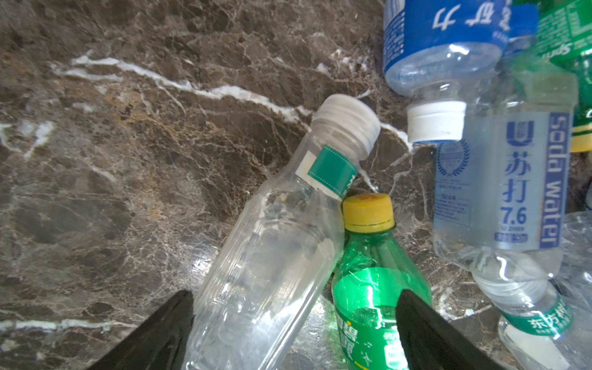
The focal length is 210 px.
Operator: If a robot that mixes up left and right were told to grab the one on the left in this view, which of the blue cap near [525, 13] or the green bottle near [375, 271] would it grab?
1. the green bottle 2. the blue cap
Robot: 2
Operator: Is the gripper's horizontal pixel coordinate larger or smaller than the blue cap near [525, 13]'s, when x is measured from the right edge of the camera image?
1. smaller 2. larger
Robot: 2
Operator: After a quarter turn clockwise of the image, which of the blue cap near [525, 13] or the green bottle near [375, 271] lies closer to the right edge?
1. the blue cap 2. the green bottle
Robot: 1
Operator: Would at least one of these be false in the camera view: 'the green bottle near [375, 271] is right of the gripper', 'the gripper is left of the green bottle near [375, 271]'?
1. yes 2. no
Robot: 2
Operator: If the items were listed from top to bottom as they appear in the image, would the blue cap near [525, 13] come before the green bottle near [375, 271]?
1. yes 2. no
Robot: 1
